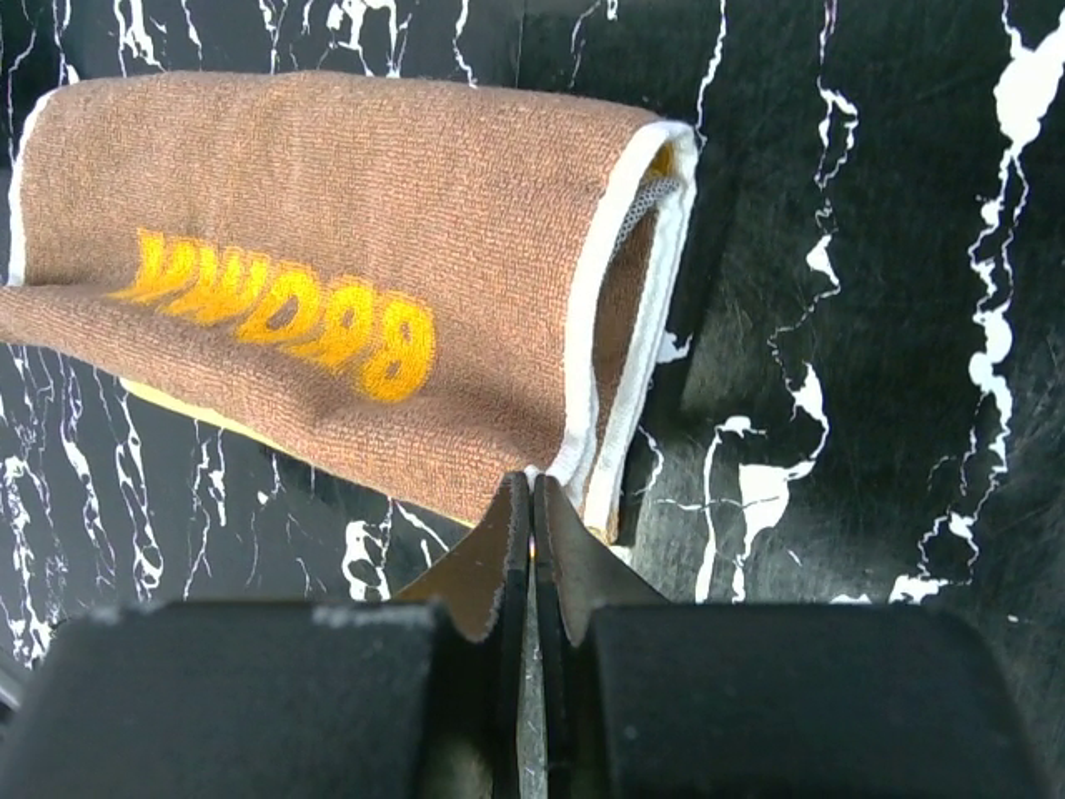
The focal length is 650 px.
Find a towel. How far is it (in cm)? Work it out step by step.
Location: (335, 250)
Edges: (292, 454), (376, 81)
Size in pixels = √((376 − 292)² + (454 − 81)²) = 382 px
Physical size ≈ 10.8 cm
Depth = focal length × physical size / size in pixels = 650 × 10.8 / 382 = 18.4 cm
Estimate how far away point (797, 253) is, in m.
0.161
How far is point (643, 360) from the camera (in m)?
0.178
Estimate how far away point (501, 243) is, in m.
0.161
